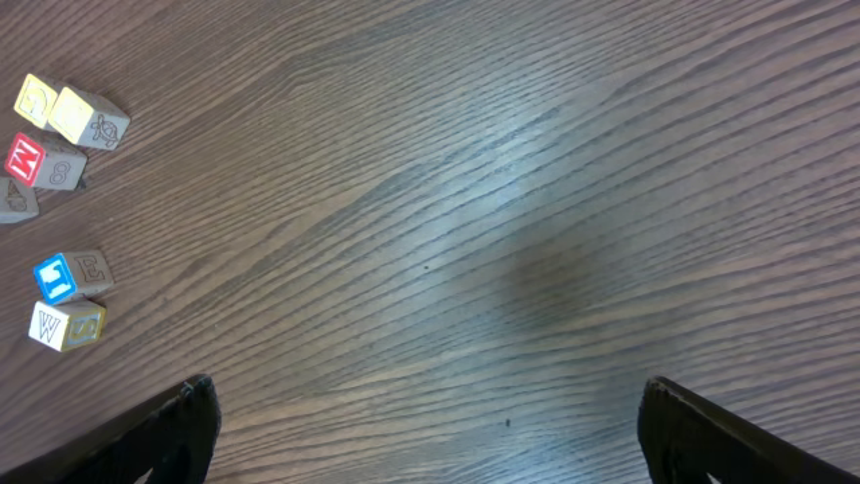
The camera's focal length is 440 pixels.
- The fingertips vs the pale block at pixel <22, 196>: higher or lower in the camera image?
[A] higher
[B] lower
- B
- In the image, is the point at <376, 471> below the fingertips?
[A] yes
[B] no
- A
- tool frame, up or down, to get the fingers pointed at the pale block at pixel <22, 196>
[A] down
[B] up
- A
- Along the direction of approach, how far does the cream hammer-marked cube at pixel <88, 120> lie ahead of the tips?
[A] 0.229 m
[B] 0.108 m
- A
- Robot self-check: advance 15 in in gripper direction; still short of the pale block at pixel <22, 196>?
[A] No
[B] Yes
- A
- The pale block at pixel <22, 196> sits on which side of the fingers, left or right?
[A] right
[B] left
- B
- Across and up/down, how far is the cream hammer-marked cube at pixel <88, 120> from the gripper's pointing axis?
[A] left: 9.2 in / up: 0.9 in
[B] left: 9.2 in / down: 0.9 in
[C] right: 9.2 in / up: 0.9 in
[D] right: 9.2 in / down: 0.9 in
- A
